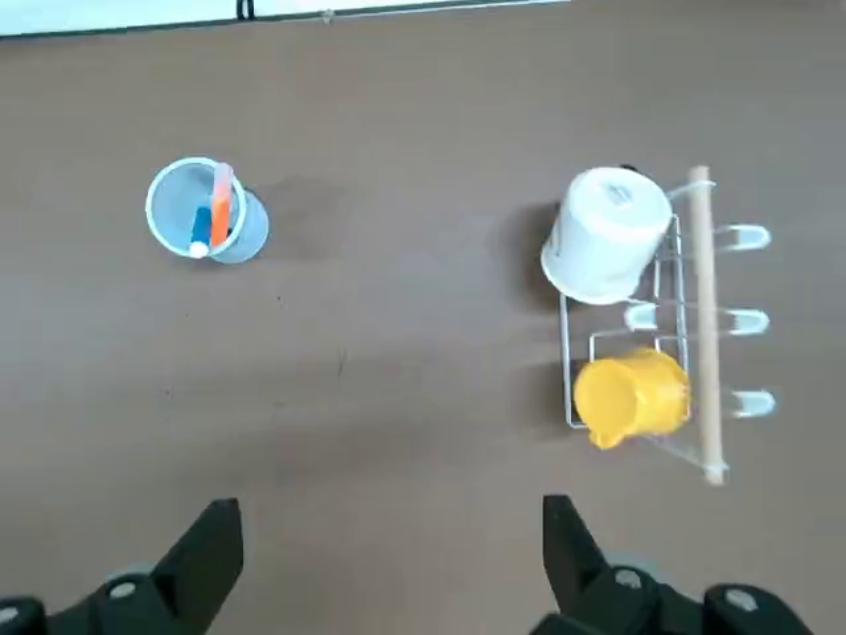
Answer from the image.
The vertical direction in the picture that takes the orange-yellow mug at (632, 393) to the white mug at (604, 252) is up.
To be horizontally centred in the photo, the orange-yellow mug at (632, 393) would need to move left.
